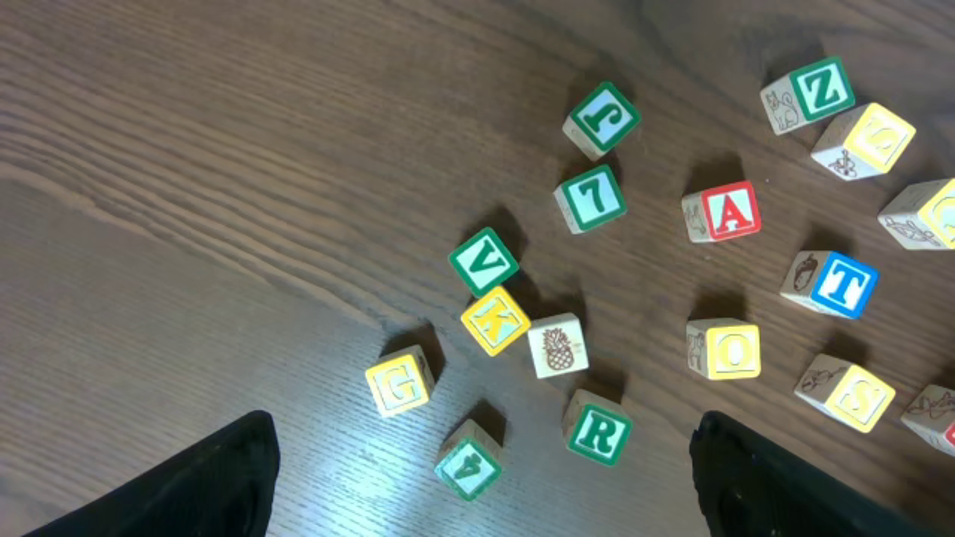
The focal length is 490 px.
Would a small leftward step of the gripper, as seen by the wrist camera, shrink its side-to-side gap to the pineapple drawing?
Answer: No
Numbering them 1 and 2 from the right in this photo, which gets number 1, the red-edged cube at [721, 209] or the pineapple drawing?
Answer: The red-edged cube
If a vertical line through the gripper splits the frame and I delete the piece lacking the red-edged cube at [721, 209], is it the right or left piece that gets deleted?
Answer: Left
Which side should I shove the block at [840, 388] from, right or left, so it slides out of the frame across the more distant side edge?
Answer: Right
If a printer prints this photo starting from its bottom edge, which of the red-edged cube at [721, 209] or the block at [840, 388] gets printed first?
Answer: The block
